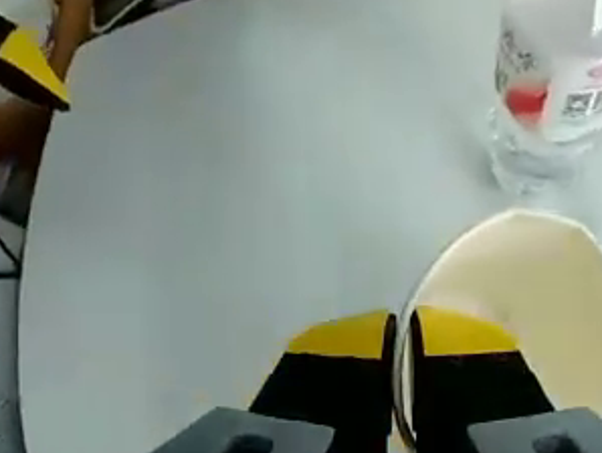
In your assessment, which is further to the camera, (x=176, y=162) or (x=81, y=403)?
(x=176, y=162)

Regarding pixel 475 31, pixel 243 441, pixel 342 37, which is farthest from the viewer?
pixel 342 37

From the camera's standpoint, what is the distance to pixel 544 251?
4.04 inches

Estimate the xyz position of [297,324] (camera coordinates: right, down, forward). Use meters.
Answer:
(-0.003, 0.049, 0.211)

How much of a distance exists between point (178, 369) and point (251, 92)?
0.195 meters

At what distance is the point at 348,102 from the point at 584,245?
0.655 feet

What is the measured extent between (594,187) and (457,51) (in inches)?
5.48

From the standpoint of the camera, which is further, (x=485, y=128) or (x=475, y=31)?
(x=475, y=31)

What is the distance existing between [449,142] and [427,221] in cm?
5.4

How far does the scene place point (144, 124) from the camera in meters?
0.312

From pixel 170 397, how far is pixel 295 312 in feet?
0.277

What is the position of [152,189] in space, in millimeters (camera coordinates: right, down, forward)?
(-101, -21, 278)

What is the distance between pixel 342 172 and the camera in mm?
246

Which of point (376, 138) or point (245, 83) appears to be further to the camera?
point (245, 83)

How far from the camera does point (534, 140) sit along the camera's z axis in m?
0.158

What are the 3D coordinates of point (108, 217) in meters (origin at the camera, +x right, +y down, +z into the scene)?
(-0.134, 0.001, 0.276)

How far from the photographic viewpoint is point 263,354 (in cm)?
20.9

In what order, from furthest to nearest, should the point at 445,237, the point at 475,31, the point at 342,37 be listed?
the point at 342,37 → the point at 475,31 → the point at 445,237

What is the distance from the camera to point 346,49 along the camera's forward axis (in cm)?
29.6

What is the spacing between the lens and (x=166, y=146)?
0.961 feet

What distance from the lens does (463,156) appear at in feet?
0.751

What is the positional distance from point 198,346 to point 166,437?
0.056m

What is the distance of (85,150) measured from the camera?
1.038 ft
